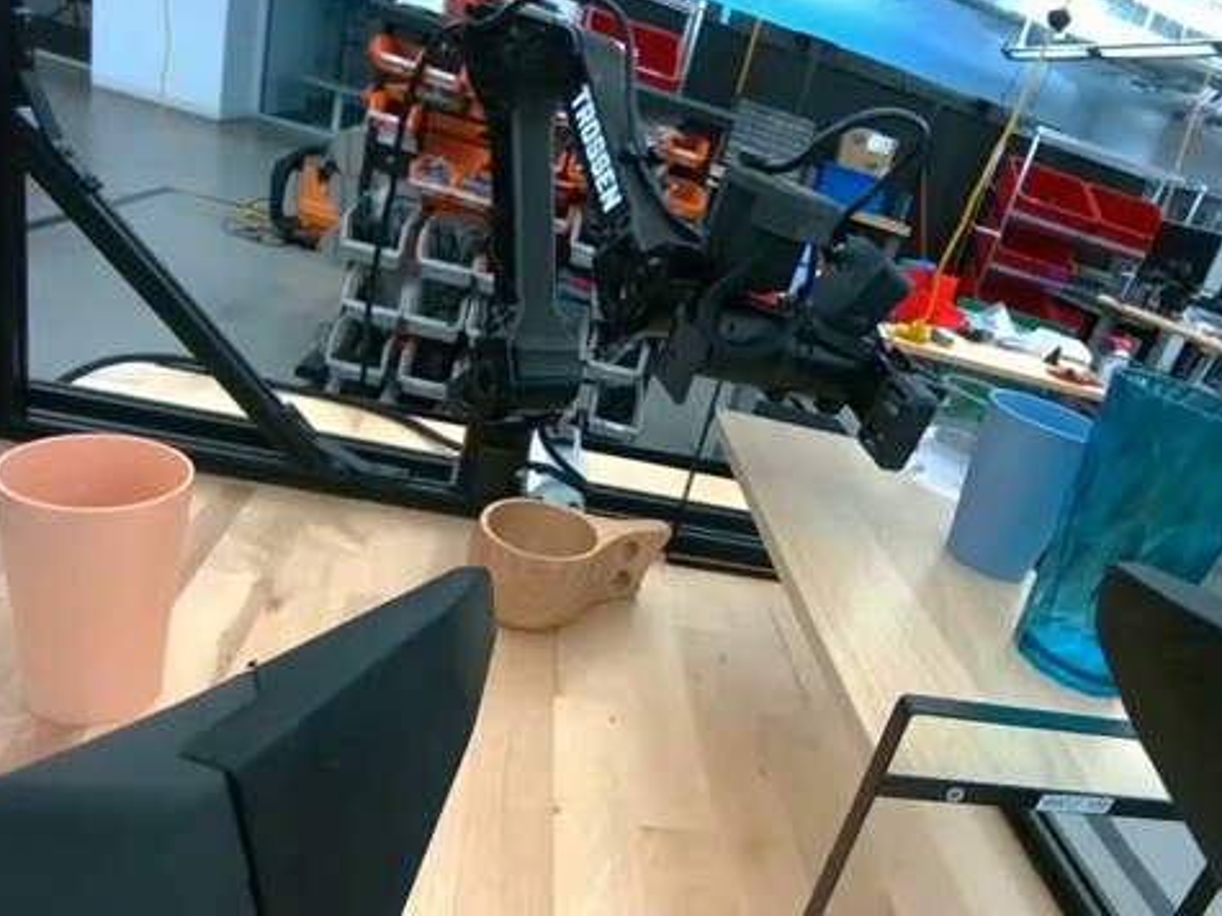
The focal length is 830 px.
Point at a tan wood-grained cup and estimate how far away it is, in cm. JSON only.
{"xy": [564, 557], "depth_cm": 61.3}
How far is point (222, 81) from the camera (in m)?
4.976
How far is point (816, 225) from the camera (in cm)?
50.3
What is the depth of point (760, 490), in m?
0.555
